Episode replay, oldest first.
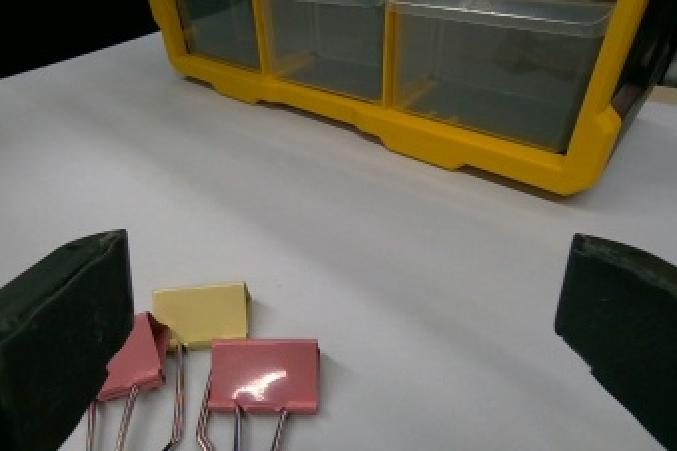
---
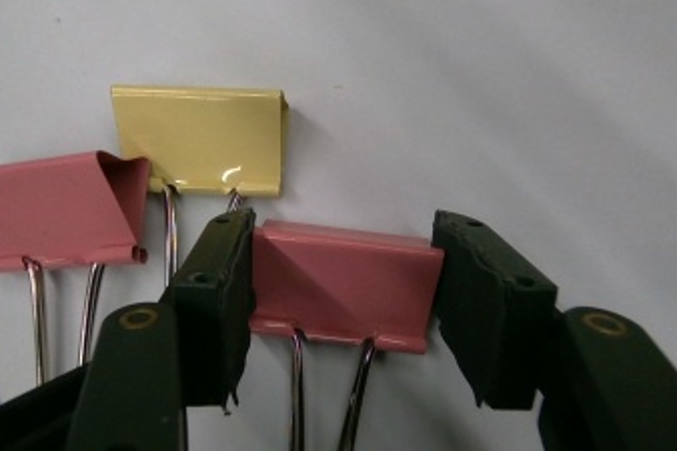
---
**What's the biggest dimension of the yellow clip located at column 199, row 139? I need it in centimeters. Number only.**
4.1

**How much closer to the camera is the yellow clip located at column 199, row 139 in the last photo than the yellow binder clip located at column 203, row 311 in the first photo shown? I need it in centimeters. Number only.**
8.2

